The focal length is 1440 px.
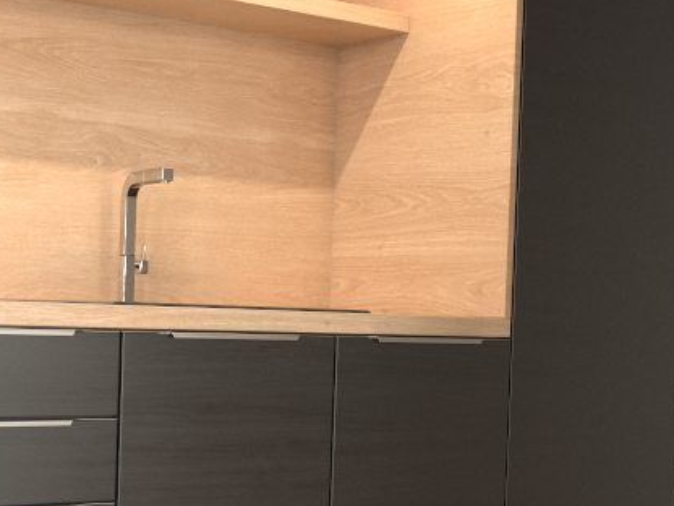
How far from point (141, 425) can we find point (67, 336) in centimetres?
23

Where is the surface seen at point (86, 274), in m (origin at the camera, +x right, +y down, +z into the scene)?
(-0.56, 0.05, 3.18)

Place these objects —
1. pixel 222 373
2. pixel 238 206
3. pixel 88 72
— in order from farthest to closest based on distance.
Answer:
pixel 238 206 → pixel 88 72 → pixel 222 373

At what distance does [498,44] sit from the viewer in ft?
10.6

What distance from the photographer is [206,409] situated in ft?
8.74

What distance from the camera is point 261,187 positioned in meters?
3.50

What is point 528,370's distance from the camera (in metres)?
3.23

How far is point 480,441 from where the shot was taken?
123 inches

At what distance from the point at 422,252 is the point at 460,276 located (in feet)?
0.46

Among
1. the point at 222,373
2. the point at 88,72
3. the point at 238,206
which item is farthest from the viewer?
the point at 238,206

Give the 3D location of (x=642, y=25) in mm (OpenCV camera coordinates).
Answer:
(702, -523, 3478)

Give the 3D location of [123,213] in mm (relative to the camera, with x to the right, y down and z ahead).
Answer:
(-468, -88, 3142)

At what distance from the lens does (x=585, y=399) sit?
11.0 feet

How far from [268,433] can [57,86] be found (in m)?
0.94

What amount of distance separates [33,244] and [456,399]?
3.19 ft

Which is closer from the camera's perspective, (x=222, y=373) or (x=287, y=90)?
(x=222, y=373)

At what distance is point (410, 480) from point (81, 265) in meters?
0.87

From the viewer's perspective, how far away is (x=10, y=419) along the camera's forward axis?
95.5 inches

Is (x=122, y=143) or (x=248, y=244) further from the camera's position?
(x=248, y=244)

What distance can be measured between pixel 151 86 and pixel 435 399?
97 cm

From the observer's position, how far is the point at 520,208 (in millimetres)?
3212

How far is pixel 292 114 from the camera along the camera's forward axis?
356 centimetres

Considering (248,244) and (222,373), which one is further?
(248,244)
